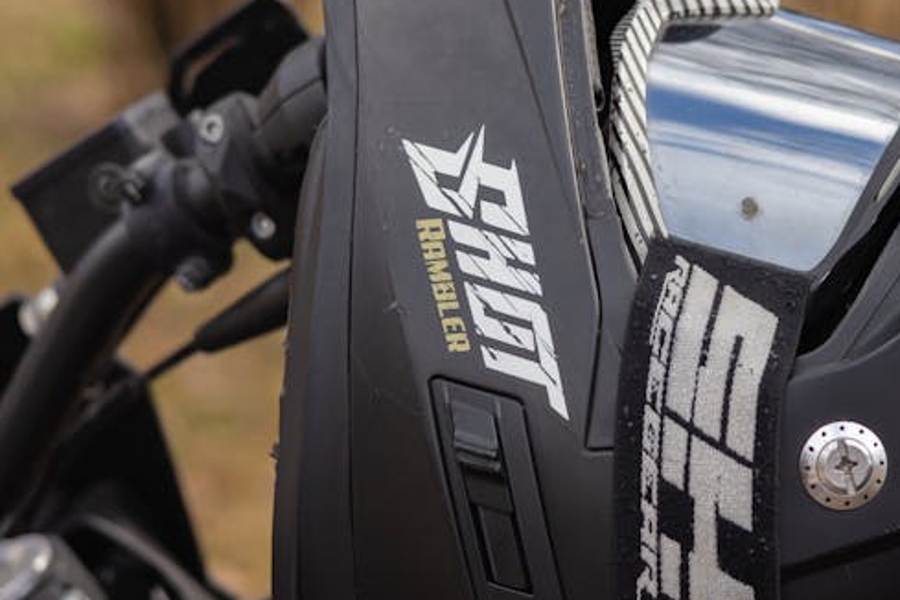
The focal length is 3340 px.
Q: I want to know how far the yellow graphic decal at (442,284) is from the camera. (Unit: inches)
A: 35.5 in
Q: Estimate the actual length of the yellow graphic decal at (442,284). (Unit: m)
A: 0.038 m
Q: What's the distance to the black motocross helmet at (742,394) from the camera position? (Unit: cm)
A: 87.7 cm
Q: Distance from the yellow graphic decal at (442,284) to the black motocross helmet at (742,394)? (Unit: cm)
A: 8.9 cm
